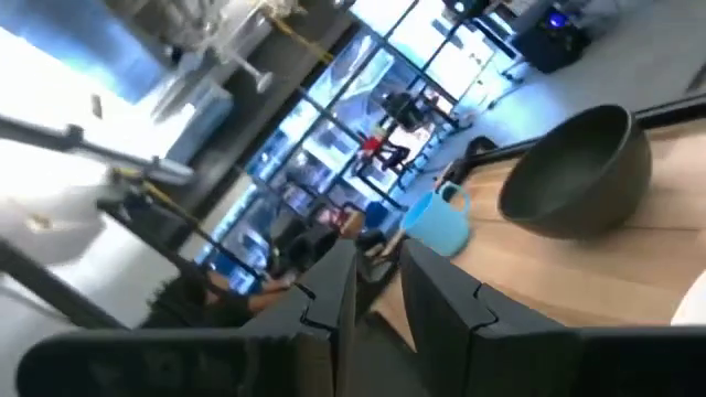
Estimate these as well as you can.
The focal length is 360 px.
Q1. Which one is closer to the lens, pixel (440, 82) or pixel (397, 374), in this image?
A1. Pixel (397, 374).

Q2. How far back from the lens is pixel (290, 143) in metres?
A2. Around 4.09 meters.

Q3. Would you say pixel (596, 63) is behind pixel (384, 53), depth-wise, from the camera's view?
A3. No.

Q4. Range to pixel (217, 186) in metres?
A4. Around 4.06 meters.

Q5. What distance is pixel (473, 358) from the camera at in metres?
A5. Around 0.06 meters.

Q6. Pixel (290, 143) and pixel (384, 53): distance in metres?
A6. Around 1.51 meters.

